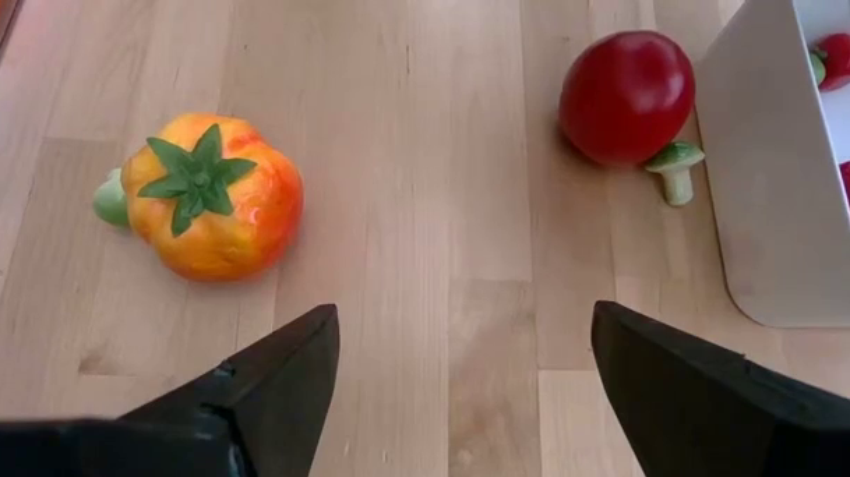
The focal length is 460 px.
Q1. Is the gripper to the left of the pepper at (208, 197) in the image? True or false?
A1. False

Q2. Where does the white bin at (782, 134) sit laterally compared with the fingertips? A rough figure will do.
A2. Right 17 centimetres

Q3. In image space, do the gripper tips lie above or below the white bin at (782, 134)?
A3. Below

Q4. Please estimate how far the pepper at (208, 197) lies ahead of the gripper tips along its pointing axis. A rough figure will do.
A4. 9 centimetres

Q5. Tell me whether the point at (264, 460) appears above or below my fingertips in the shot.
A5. Below

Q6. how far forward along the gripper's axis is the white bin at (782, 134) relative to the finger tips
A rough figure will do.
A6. 13 centimetres

